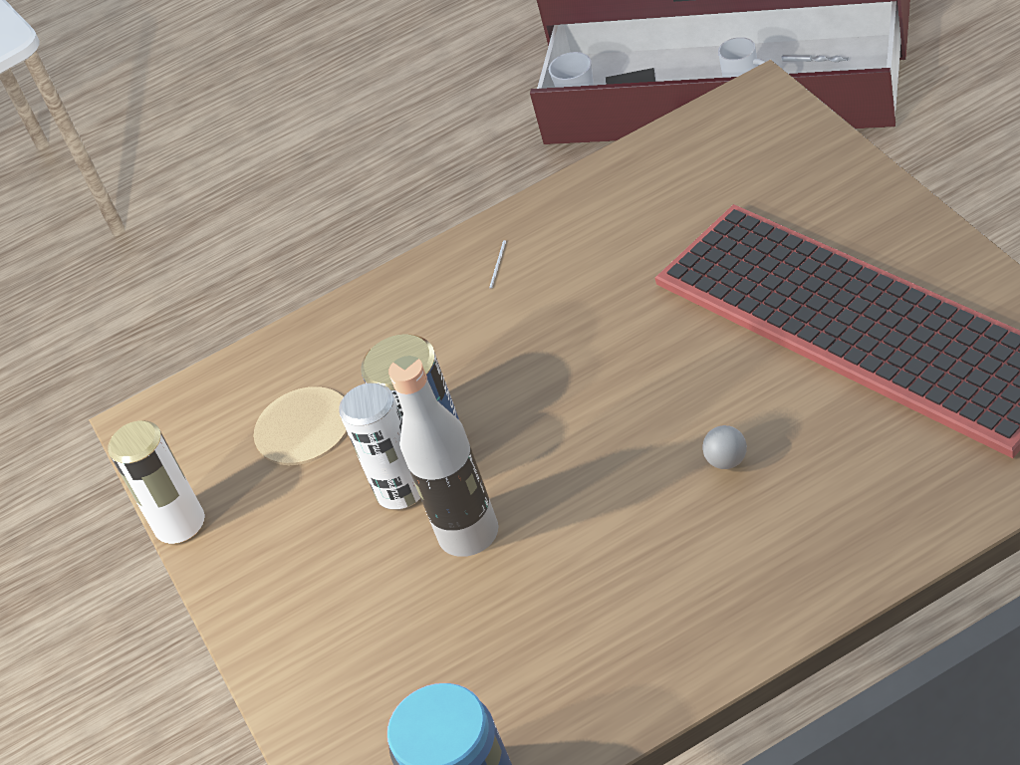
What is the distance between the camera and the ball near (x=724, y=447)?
1.75 m
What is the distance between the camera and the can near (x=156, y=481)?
1.80 m
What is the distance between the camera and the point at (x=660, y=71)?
3.56 m
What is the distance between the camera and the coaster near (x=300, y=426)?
1.94 m
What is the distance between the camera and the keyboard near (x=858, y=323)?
1.84 m
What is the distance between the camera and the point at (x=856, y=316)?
1.85 m
